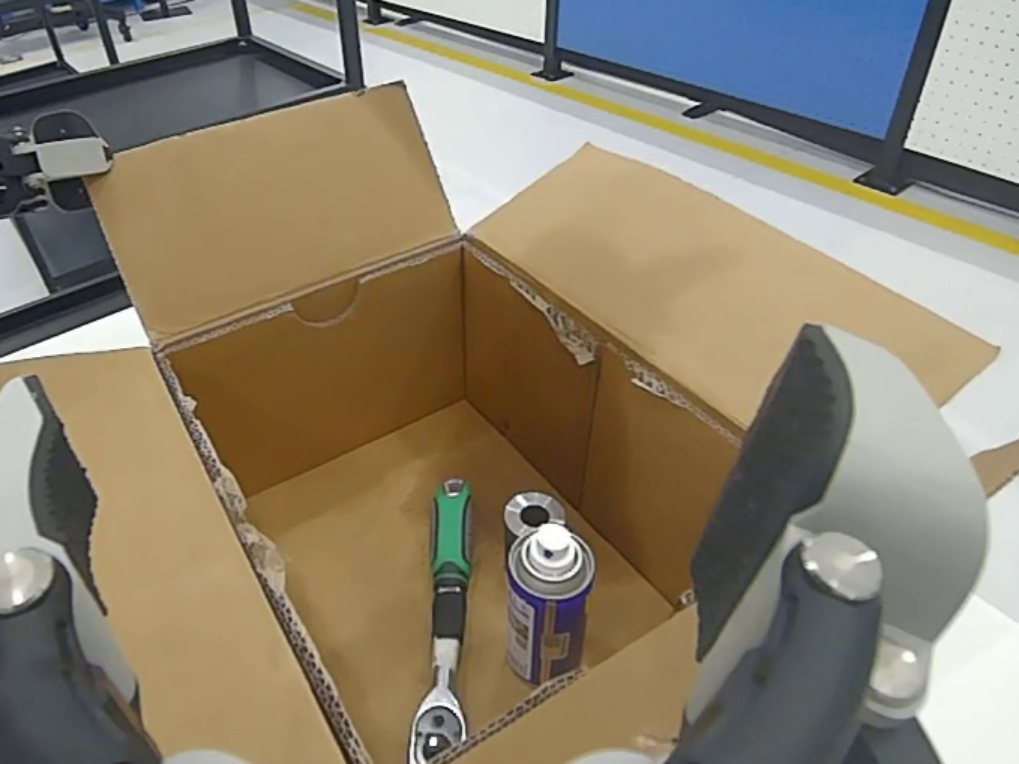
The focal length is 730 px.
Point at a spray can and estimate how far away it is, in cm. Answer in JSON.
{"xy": [548, 568], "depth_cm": 35.2}
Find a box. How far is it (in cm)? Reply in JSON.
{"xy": [341, 353], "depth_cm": 50.8}
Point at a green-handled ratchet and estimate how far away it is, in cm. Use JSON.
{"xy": [441, 722], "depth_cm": 37.8}
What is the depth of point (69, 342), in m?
0.717
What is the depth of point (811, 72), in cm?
237.8
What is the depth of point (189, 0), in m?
4.125
